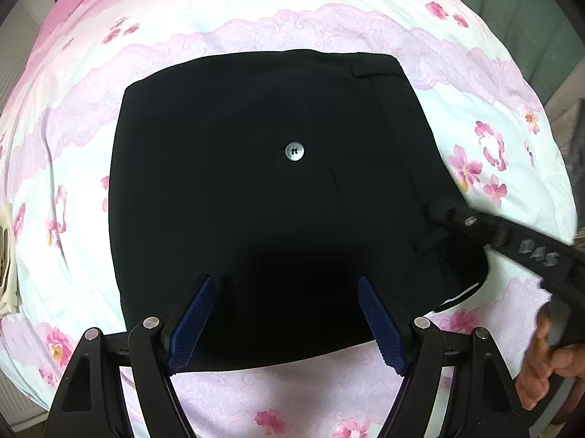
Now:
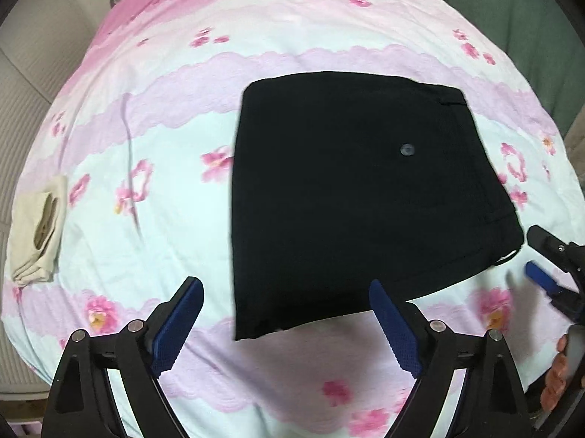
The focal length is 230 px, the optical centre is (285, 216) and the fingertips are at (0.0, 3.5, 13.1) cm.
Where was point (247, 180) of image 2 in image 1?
[121, 205]
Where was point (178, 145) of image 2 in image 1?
[85, 166]
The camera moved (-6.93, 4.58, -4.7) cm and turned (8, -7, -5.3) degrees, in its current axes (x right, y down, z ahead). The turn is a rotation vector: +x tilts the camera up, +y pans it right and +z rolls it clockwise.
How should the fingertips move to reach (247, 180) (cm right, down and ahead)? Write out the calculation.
Same point in image 1: (121, 205)
Lens distortion: too large to triangulate
Depth ≈ 23.9 cm
Right of the camera ≈ -4.0 cm
Down from the camera ≈ -3.9 cm
From the fingertips = (right, down, depth) − fingertips = (-4.0, -3.9, 23.9) − (0.0, 3.5, 13.1) = (-4.0, -7.4, 10.8) cm
Between the fingers? no
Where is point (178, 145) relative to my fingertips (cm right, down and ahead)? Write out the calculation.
Same point in image 1: (85, 166)
Lens distortion: too large to triangulate
Depth ≈ 28.1 cm
Right of the camera ≈ -14.8 cm
Down from the camera ≈ -9.8 cm
From the fingertips = (right, down, depth) − fingertips = (-14.8, -9.8, 28.1) − (0.0, 3.5, 13.1) = (-14.8, -13.3, 15.0) cm
Between the fingers? no
